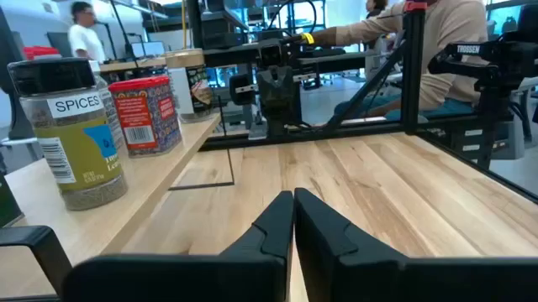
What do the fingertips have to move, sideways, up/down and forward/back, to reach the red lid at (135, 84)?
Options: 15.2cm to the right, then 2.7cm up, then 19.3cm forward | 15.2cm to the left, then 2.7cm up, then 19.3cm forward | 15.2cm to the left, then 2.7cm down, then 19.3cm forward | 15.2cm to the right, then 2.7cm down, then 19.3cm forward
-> 15.2cm to the left, then 2.7cm up, then 19.3cm forward
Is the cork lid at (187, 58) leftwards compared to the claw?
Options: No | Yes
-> Yes
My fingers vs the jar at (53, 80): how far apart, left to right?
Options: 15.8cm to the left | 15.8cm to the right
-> 15.8cm to the left
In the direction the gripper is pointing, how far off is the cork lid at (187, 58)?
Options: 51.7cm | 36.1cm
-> 36.1cm
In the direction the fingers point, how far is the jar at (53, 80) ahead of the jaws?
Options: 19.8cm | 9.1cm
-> 9.1cm
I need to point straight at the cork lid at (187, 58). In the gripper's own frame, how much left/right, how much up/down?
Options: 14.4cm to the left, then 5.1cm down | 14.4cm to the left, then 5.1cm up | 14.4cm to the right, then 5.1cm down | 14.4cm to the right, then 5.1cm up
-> 14.4cm to the left, then 5.1cm up
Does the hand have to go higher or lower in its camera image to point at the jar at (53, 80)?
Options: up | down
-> up
